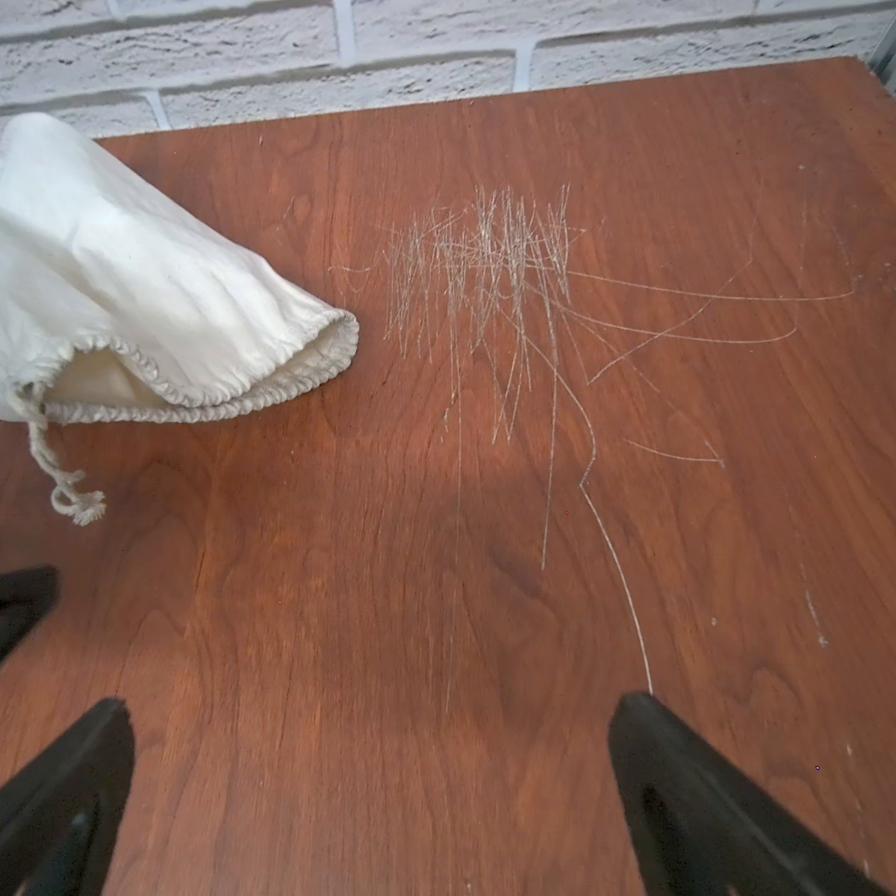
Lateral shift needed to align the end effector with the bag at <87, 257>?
Left by 15.2cm
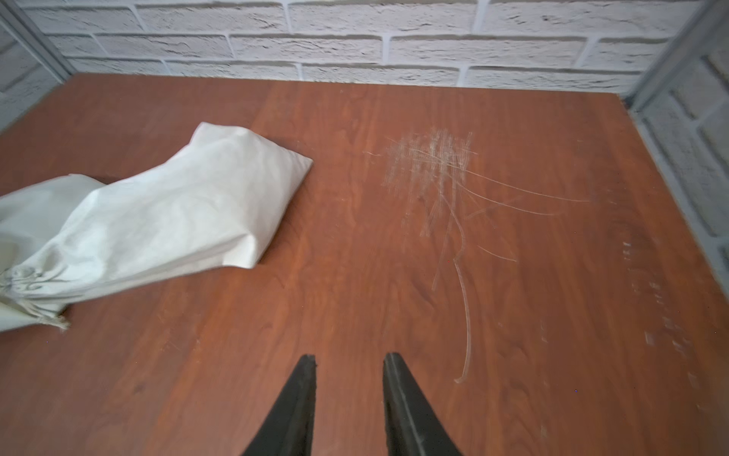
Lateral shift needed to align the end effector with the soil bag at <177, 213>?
Left by 19.4cm
